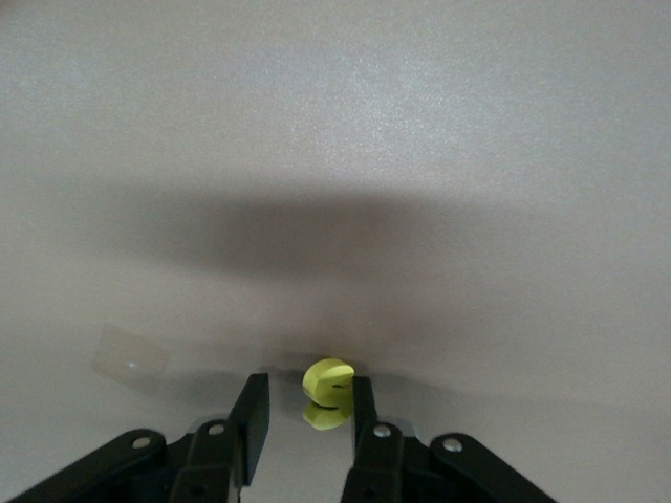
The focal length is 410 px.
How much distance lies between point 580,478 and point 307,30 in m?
0.204

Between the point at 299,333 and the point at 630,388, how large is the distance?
0.131 m

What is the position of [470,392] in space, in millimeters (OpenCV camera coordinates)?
(53, 56, 161)

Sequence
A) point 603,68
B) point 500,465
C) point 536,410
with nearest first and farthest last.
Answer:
1. point 500,465
2. point 603,68
3. point 536,410

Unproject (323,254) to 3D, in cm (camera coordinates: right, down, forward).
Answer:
(-0.6, 0.0, 15.4)

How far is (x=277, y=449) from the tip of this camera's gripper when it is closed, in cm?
2.8

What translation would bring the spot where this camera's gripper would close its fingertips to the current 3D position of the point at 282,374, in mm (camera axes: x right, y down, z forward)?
(-12, -11, 0)

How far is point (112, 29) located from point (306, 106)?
74 mm

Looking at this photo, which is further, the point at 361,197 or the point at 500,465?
the point at 361,197

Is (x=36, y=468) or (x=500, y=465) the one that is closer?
(x=500, y=465)

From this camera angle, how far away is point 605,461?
0.536ft

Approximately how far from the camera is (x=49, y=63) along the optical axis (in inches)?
5.76

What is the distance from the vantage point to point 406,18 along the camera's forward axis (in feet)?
0.450

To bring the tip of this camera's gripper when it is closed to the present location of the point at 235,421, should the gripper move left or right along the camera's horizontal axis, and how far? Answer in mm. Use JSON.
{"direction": "left", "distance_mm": 21}

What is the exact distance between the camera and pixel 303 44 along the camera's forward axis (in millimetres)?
140

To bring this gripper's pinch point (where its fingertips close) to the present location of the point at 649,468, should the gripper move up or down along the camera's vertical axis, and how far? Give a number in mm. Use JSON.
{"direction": "down", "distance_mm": 28}

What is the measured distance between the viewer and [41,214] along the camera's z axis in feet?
0.515

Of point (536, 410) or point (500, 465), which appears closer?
point (500, 465)

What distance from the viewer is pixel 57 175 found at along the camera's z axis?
0.154 meters

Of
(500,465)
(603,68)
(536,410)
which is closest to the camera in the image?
(500,465)

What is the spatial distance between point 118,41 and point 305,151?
77mm

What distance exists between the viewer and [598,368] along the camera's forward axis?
6.15 inches

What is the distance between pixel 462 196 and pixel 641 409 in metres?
0.111

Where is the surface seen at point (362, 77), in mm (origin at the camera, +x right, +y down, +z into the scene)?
(8, -62, 141)

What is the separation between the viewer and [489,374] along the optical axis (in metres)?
0.159

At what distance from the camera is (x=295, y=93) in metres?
0.144

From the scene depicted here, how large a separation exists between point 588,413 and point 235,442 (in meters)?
0.137
